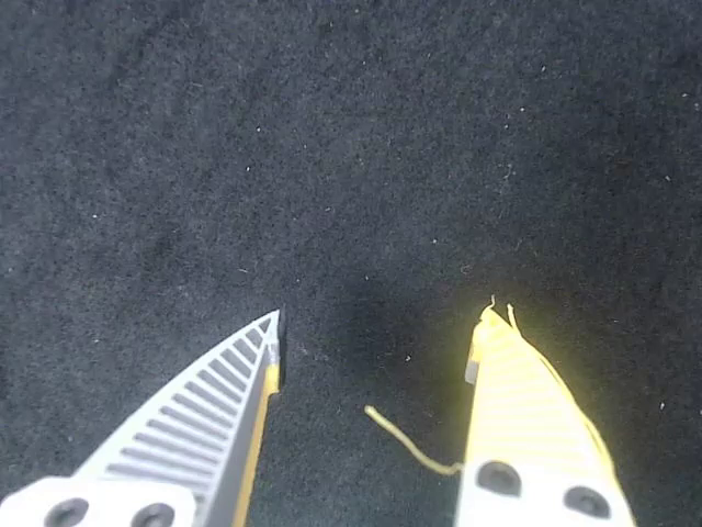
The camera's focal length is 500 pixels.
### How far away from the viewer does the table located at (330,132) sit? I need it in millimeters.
About 154 mm

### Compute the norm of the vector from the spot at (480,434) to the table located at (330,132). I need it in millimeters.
About 99 mm

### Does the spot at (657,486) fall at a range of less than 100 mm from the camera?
No

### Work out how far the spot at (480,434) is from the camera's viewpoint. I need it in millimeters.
About 89 mm

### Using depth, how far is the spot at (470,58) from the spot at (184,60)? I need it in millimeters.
About 87 mm

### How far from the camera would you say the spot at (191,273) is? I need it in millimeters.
About 157 mm

